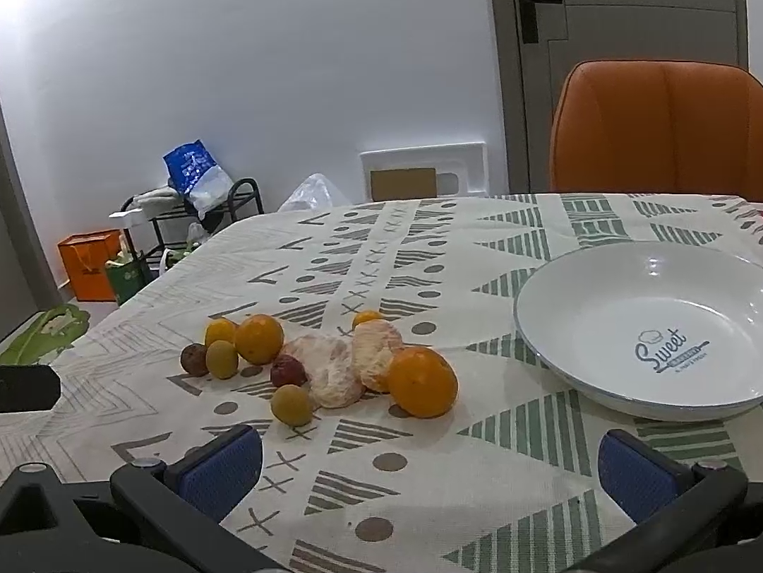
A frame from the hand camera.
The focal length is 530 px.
Input: which way does the white plate located at (661, 331) need to move to get to the fruit located at (421, 381)? left or right?
Output: left
Input: I'm curious, is the fruit located at (421, 381) wider than 10 cm?
Output: no
